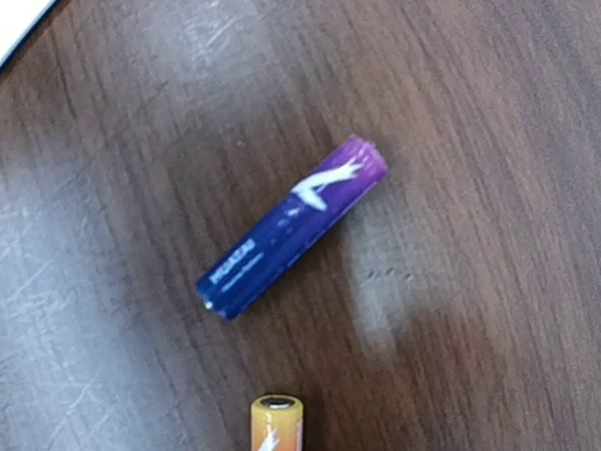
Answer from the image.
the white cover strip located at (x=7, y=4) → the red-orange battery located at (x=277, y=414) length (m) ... 0.122
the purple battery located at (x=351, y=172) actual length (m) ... 0.043
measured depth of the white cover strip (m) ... 0.089
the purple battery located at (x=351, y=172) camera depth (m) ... 0.079
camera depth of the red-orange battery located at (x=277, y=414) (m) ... 0.084
